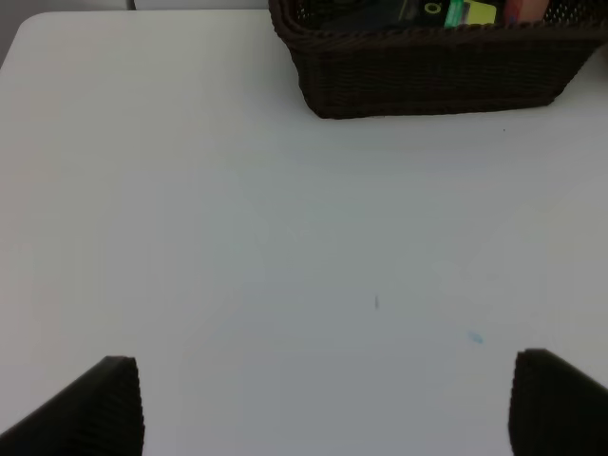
To line up with the dark brown basket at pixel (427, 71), the gripper must shift right.
Along the gripper's pointing direction, the dark brown basket lies ahead of the fingertips by 398 mm.
In the eye-in-hand camera, the up/down gap between the gripper's aim and the dark brown basket is 9 mm up.
